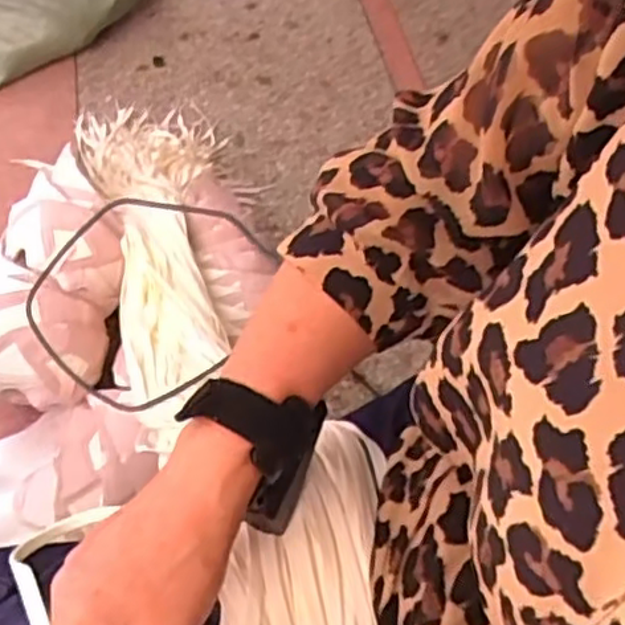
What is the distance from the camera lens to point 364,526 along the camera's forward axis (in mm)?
421

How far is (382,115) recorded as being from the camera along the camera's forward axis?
4.330ft

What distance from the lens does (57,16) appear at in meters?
1.17

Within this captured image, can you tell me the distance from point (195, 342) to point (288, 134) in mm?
571

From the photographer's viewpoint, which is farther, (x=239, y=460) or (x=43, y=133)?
(x=43, y=133)

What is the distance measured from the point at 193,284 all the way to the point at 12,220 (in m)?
0.24

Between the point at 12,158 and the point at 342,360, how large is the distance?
0.95 m

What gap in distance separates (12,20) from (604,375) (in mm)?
1174

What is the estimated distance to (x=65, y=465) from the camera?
794 millimetres

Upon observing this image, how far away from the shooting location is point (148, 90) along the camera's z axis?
4.166 feet

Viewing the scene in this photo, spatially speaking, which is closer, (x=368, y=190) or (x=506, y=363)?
(x=506, y=363)

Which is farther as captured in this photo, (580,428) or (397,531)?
(397,531)

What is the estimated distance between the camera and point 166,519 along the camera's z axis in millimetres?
342

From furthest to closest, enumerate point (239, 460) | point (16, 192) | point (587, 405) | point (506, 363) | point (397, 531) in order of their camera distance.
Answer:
point (16, 192), point (397, 531), point (239, 460), point (506, 363), point (587, 405)

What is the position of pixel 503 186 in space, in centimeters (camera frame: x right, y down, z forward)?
(7.7, -5.2, 32.3)

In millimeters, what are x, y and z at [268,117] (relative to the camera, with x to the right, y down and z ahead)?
(-74, -326, 1273)

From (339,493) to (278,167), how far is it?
2.785 feet

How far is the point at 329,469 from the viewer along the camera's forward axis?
0.44m

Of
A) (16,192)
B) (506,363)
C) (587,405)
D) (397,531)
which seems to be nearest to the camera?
(587,405)

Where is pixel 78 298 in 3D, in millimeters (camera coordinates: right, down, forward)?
(-271, -17, 888)

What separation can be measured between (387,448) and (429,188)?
0.20 meters

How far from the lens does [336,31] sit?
142.9cm

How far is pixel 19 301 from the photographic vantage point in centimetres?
84.4
